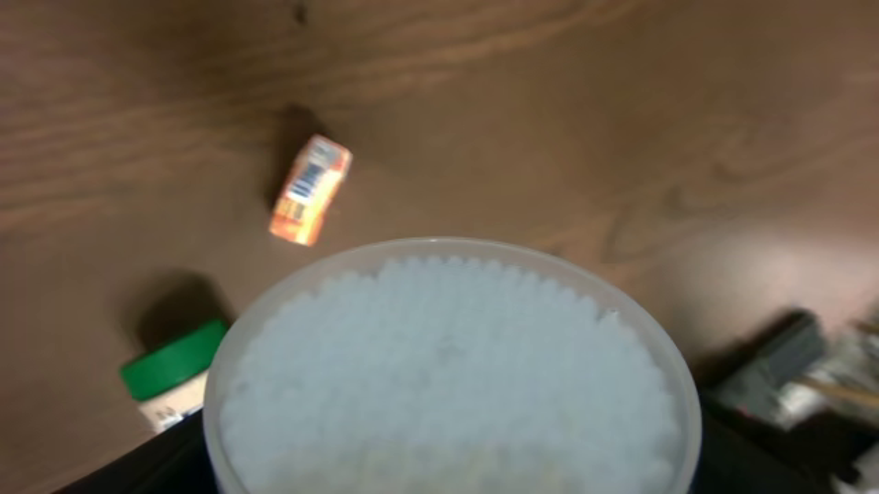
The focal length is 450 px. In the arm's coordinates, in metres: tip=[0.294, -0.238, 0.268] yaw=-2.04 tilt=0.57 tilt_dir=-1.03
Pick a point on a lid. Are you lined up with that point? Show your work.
Lid: at (166, 368)
Where the gripper would land: (438, 405)
Offset right in the picture ≈ -0.101 m
Offset up in the picture ≈ -0.040 m (measured parallel to the ground, though from here the point appears above the landing spot)
Picture right, in the arm's axes = (cos(yaw), sin(yaw)) = (cos(-2.04), sin(-2.04)) = (-0.452, -0.892)
Picture up, in the arm's axes = (-sin(yaw), cos(yaw)) = (0.892, -0.452)
Move = offset right · picture right + offset up · picture up = -0.101 · (-0.452, -0.892) + (-0.040) · (0.892, -0.452) = (0.010, 0.108) m
New position = tip + move = (0.294, -0.238) + (0.010, 0.108) = (0.304, -0.130) m
Distance to move = √(0.010² + 0.108²) = 0.108 m
Lined up (within 0.02 m)? 0.108 ≥ 0.02, so no
